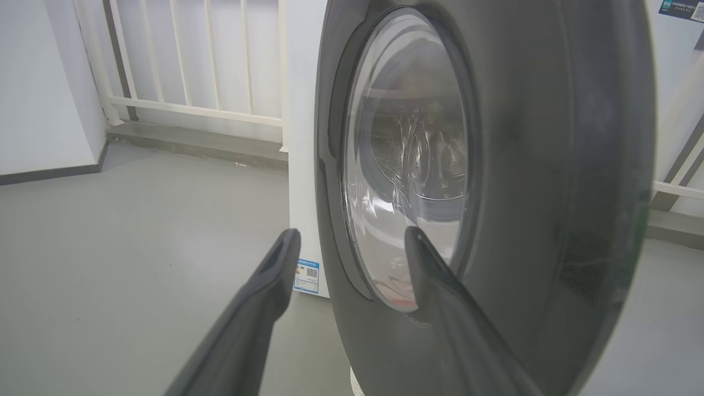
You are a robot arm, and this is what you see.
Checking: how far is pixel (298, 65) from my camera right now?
About 0.449 metres.
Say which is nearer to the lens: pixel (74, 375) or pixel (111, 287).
Pixel (74, 375) is closest.
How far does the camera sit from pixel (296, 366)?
0.561 metres, roughly.
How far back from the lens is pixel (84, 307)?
Its depth is about 0.643 metres.
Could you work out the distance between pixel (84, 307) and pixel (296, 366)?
0.566 metres or so.
